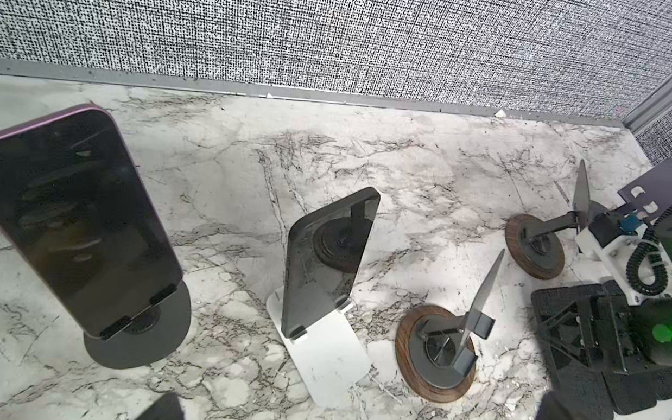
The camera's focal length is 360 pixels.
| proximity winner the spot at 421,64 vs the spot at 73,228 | The spot at 73,228 |
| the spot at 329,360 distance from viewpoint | 35.3 cm |
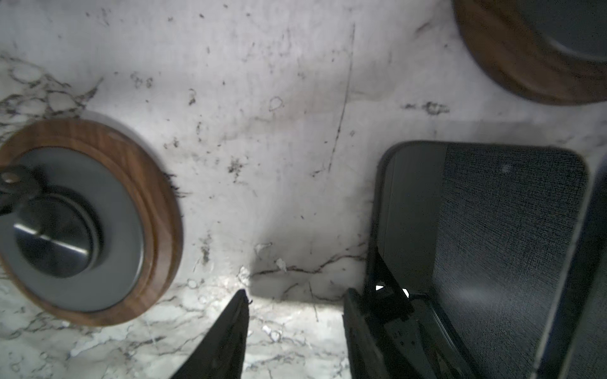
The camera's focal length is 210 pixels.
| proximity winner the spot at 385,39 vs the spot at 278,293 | The spot at 385,39 |
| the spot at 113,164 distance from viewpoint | 8.8 cm |
